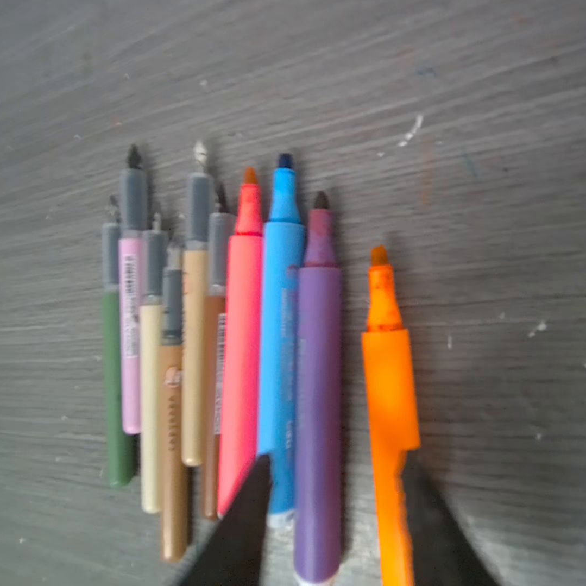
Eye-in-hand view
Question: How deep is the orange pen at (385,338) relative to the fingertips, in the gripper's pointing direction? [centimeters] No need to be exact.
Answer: 3 centimeters

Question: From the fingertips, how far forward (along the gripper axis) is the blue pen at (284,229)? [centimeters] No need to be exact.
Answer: 6 centimeters

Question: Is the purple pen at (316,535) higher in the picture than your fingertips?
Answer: no

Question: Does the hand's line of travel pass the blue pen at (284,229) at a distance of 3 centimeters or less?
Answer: no

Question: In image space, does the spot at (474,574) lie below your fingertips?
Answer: yes

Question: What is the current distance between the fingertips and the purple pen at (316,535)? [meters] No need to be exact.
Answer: 0.04 meters

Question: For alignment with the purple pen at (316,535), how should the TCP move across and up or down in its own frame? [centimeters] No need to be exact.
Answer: left by 1 centimeter; down by 4 centimeters

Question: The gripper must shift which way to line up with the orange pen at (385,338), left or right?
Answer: right

